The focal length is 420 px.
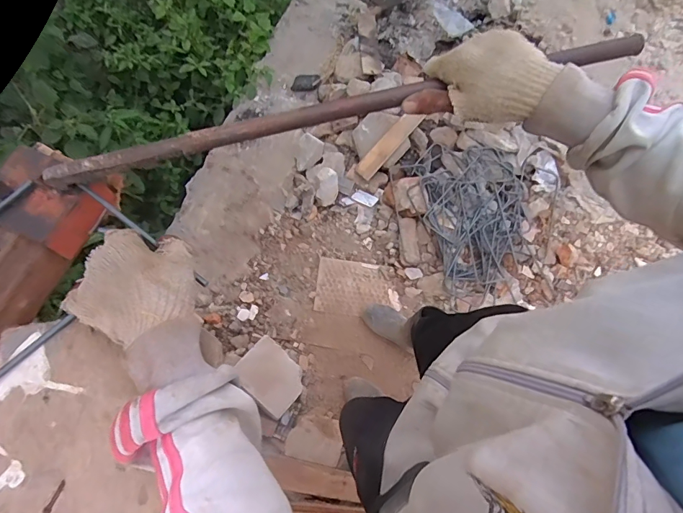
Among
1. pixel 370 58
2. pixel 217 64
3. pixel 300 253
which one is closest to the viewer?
pixel 300 253

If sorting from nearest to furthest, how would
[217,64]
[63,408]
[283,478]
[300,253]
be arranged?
1. [63,408]
2. [283,478]
3. [300,253]
4. [217,64]

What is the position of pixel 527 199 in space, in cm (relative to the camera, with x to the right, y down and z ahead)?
(68.6, -21.2, 154.1)

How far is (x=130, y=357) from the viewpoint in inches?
13.02

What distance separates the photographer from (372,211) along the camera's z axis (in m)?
1.541

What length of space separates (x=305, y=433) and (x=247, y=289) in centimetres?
50.5

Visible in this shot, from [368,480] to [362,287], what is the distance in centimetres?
86.3

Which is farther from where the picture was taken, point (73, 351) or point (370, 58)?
point (370, 58)

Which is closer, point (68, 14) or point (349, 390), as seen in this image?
point (349, 390)

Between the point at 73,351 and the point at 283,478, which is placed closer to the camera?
the point at 73,351

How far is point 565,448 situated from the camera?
0.597ft

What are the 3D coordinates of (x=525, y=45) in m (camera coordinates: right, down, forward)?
(0.179, -0.205, 0.406)

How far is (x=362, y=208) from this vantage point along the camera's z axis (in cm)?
154.7

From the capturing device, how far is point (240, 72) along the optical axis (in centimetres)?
180.3

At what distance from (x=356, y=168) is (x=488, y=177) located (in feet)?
1.590

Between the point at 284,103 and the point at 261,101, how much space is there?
97mm

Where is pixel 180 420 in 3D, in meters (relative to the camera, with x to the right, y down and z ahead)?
(-0.116, 0.118, 0.299)

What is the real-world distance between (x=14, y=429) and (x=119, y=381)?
0.095 meters

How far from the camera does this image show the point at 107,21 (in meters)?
1.664

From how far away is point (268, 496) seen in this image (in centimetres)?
30.8

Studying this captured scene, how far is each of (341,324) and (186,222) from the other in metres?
0.694

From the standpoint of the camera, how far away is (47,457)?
356 millimetres

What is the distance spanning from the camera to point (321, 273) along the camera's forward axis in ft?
4.758
